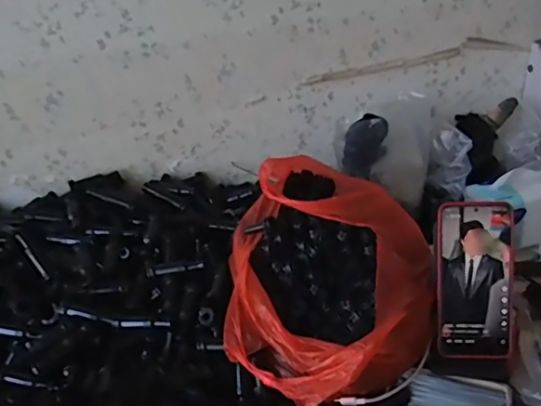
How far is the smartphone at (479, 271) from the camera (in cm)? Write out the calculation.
Edges: (475, 201), (475, 359)
True size across the view ≈ 16.7 cm
Size in the image = 359 − 201 = 158 px
Focal length ≈ 550 px
Distance from the camera = focal length × true size ÷ size in the image = 550 × 16.7 ÷ 158 = 58.1 cm
